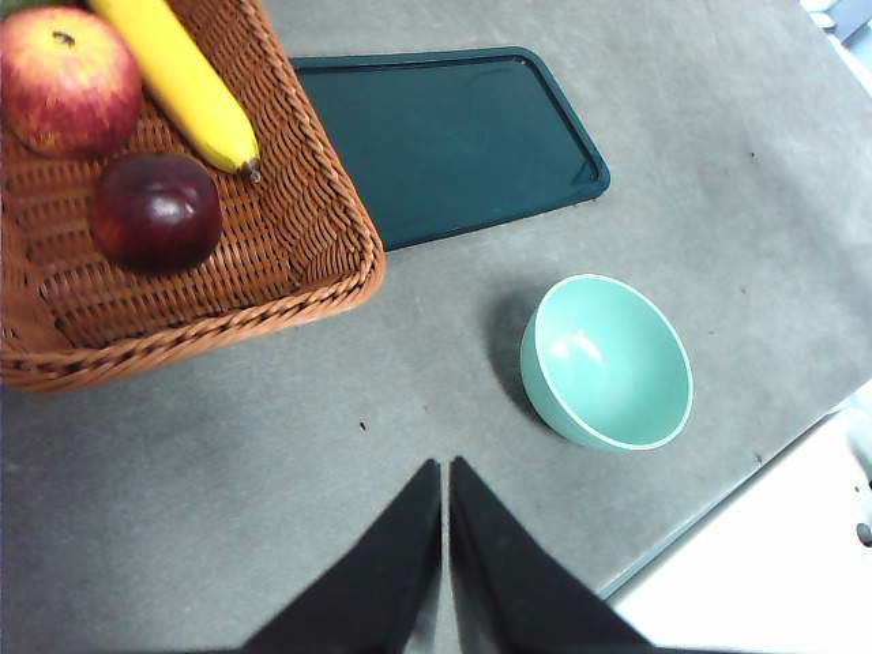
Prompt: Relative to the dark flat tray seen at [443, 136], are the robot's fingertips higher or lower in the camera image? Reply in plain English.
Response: In the camera image, the robot's fingertips appear lower than the dark flat tray seen at [443, 136].

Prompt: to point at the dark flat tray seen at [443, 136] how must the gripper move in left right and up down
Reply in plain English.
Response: Before approaching the dark flat tray seen at [443, 136], the arm must first move 0.3 centimeters to the left and 4.1 centimeters up.

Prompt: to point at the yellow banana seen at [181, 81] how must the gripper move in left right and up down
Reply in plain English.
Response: Before approaching the yellow banana seen at [181, 81], the arm must first move 15.1 centimeters to the left and 7.9 centimeters up.

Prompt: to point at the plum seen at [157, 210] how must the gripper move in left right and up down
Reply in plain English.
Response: Before approaching the plum seen at [157, 210], the arm must first move 14.0 centimeters to the left and 1.9 centimeters up.

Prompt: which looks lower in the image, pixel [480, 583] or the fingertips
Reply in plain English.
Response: In the image, pixel [480, 583] appears lower than the fingertips.

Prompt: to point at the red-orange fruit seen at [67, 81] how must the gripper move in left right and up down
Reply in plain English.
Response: Before approaching the red-orange fruit seen at [67, 81], the arm must first move 18.4 centimeters to the left and 7.8 centimeters up.

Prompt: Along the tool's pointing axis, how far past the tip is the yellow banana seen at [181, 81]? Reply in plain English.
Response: The approach depth from the fingertips to the yellow banana seen at [181, 81] is about 27.6 centimeters.

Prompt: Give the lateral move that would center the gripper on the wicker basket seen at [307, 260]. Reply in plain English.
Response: The TCP must translate sideways to align with the wicker basket seen at [307, 260], by 8.5 centimeters to the left.

